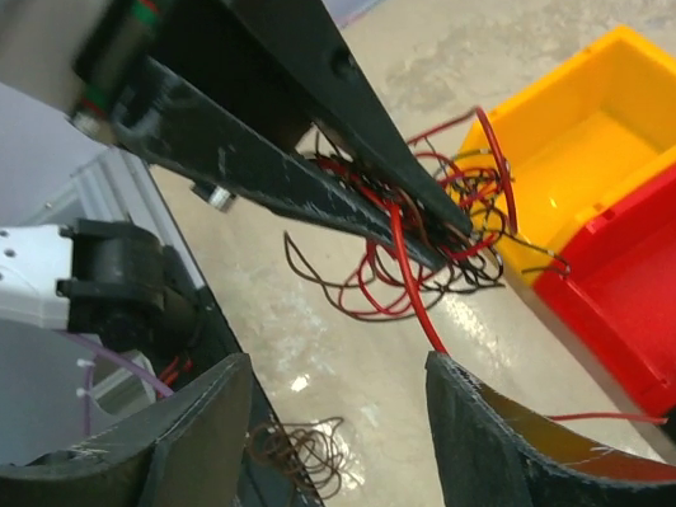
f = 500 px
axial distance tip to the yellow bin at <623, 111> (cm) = 32.0
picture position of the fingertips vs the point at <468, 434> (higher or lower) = higher
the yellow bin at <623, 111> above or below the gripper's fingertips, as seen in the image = above
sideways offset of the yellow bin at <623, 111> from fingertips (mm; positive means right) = 245
